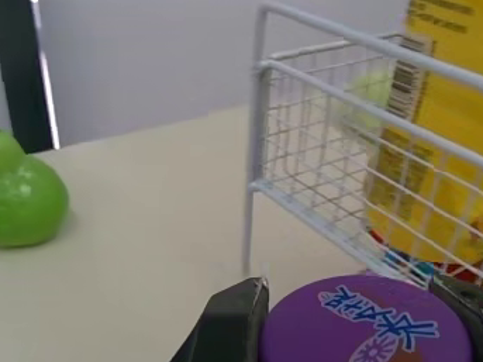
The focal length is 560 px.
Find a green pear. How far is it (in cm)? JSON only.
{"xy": [14, 196], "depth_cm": 40.2}
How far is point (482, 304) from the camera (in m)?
0.082
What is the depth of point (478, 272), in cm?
19.7
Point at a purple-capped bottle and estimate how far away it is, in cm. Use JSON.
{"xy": [365, 355], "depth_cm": 7.5}
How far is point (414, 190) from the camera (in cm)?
21.0
